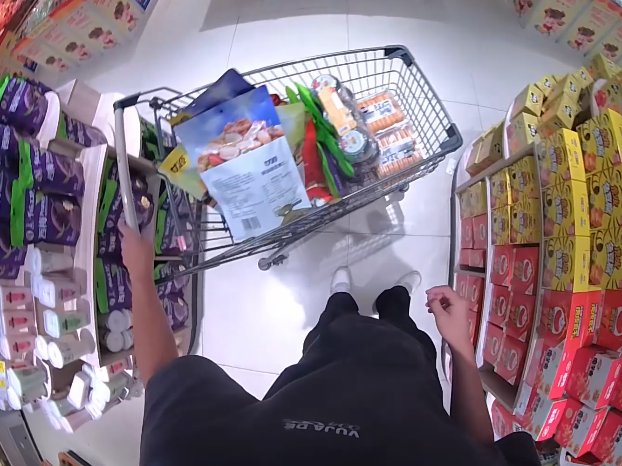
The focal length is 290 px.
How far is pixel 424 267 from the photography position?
133.0 centimetres

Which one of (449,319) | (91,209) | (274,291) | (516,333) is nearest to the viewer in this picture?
(449,319)

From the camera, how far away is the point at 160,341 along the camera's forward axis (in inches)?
15.56

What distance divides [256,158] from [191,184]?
0.172m

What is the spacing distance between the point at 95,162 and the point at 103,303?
1.647ft

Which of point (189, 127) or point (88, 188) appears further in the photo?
point (88, 188)

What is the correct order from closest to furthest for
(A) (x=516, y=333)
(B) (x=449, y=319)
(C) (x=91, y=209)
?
(B) (x=449, y=319) < (A) (x=516, y=333) < (C) (x=91, y=209)

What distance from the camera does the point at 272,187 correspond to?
24.83 inches

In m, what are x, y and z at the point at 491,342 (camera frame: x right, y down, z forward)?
(0.644, 0.389, 0.811)

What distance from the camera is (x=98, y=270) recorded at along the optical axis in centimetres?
81.2

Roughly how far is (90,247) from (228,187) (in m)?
0.573

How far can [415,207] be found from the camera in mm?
1376

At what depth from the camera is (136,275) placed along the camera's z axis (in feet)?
1.508

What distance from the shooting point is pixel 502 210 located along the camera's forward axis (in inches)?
32.94

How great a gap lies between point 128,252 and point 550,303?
98.2 cm

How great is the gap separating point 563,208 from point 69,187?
142.3 cm

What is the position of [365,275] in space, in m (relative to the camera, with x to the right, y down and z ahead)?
(0.265, 0.206, 1.371)

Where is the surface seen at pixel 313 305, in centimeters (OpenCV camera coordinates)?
(1.3, 36.9, 143.1)

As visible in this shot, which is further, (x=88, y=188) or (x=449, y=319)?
(x=88, y=188)

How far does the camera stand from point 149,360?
1.178ft

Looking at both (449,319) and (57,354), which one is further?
(57,354)

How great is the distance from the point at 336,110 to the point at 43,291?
1019mm

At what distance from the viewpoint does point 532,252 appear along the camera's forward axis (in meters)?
0.655
